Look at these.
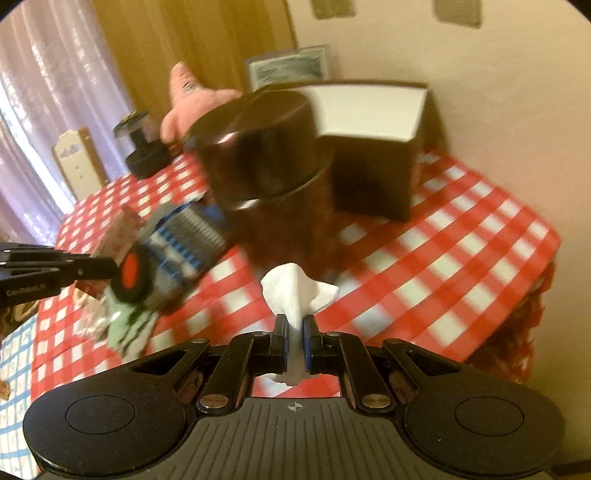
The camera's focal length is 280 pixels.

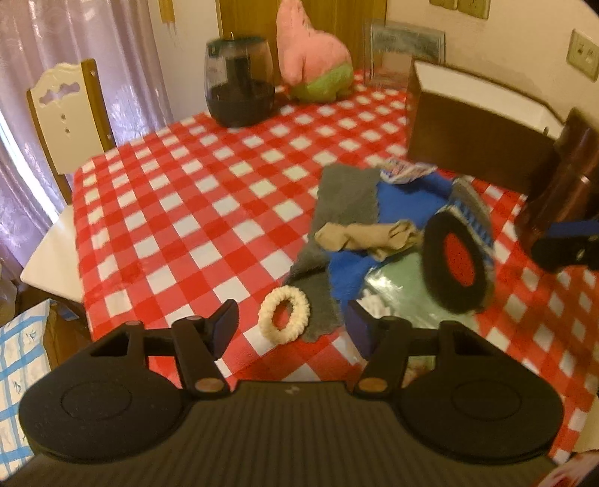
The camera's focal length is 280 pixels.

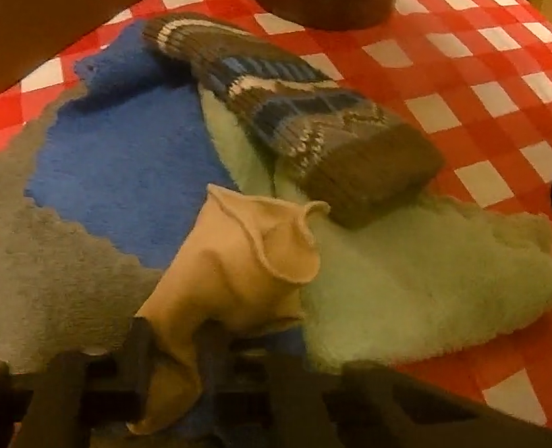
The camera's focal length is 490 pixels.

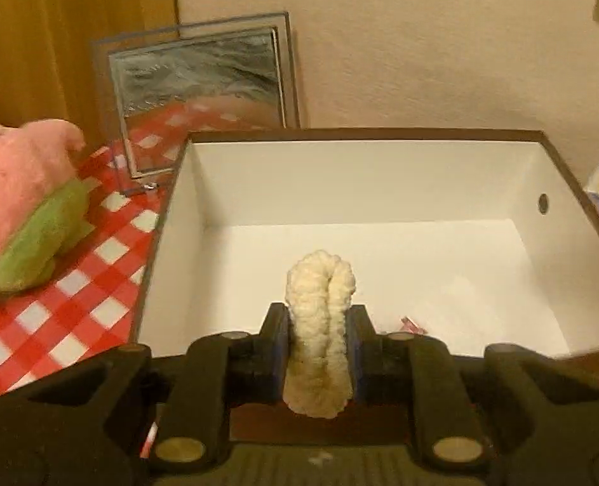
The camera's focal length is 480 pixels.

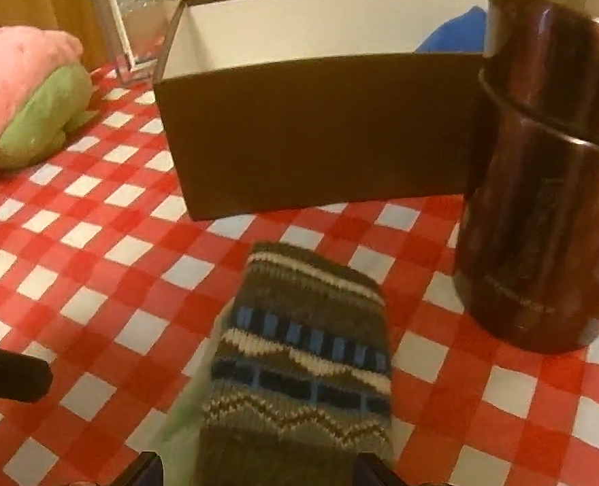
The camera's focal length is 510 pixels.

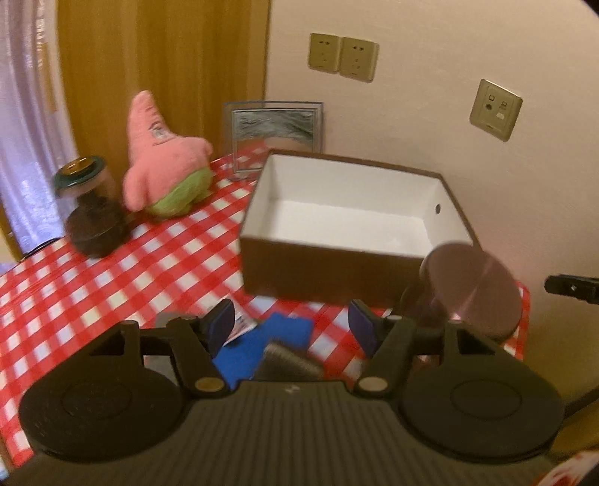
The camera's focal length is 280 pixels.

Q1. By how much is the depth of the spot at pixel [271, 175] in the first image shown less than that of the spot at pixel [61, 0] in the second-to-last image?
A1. 401 mm

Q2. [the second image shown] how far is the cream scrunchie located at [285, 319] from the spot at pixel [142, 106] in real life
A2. 1319 mm

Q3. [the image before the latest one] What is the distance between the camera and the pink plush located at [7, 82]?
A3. 416 mm

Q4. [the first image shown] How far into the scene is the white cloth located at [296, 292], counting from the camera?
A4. 148 mm

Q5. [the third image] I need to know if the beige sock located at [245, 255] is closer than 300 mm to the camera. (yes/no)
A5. Yes

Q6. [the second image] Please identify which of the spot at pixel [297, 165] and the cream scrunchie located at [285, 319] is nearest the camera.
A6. The cream scrunchie located at [285, 319]

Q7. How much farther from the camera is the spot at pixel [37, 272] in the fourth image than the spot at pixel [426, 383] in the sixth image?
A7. 350 mm

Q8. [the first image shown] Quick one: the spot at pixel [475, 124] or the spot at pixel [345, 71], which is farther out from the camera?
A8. The spot at pixel [345, 71]

